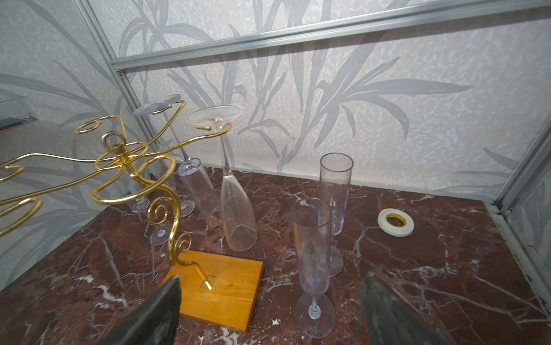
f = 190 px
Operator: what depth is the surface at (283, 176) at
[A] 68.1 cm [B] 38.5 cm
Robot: A
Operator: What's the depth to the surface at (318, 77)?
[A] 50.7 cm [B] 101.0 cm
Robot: A
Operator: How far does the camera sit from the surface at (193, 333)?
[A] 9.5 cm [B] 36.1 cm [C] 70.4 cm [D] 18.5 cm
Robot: B
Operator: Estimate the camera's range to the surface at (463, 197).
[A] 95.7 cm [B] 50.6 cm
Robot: B
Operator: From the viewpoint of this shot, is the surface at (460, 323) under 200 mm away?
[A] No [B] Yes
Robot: A
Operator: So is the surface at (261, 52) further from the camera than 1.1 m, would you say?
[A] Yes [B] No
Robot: B
